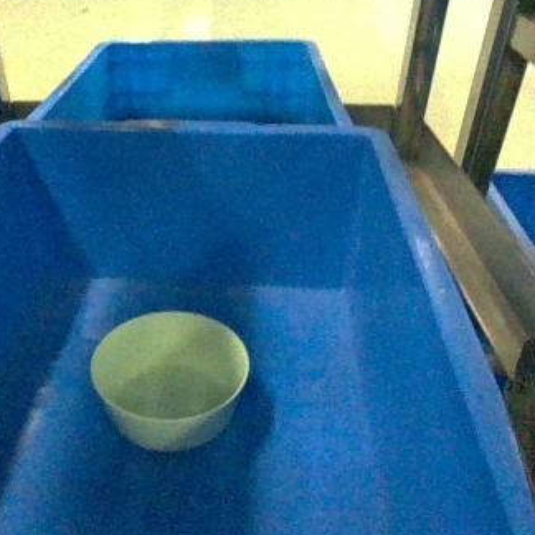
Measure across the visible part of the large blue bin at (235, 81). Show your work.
Physical span ~ 32.6 cm
Edges: (67, 80), (331, 83)
Span in pixels = sqrt((331 - 67)**2 + (83 - 80)**2) = 264 px
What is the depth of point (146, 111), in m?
1.053
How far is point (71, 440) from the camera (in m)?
0.501
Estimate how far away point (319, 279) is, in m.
0.662
